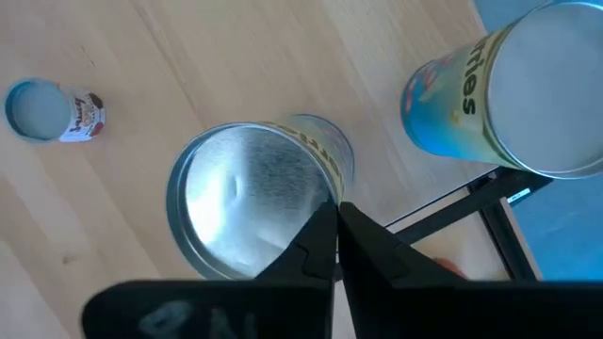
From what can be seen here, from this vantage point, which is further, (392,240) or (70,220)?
(70,220)

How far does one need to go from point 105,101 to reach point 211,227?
306mm

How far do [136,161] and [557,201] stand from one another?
1.42 metres

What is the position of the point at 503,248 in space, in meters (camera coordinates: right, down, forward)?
(0.250, 0.099, 0.365)

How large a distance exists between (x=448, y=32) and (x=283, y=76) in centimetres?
11.4

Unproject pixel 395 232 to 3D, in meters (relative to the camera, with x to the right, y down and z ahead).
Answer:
(0.069, 0.047, 0.218)

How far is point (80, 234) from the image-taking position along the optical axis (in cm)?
36.7

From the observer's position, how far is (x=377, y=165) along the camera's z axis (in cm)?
21.0

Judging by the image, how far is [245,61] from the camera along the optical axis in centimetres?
20.0

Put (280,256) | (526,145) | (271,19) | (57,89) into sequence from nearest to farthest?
(280,256)
(526,145)
(271,19)
(57,89)

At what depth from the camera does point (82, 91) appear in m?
0.33

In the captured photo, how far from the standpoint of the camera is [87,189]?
14.18 inches

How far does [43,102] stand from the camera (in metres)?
0.30

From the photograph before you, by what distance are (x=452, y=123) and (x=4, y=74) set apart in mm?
465

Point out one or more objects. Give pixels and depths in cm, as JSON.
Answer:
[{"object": "blue can", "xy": [491, 94], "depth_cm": 11.1}]

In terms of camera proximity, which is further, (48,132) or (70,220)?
(70,220)

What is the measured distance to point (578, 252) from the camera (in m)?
1.16

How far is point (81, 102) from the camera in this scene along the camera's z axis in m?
0.31
